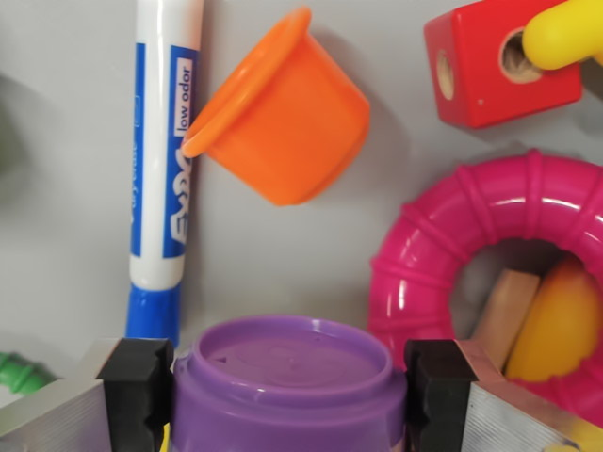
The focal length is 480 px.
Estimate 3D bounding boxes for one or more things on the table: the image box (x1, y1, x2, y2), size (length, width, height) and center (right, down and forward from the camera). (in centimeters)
orange plastic cup: [183, 8, 369, 205]; [4.5, 3.9, 4.2]; [-0.5, -3.1, 14.0] cm

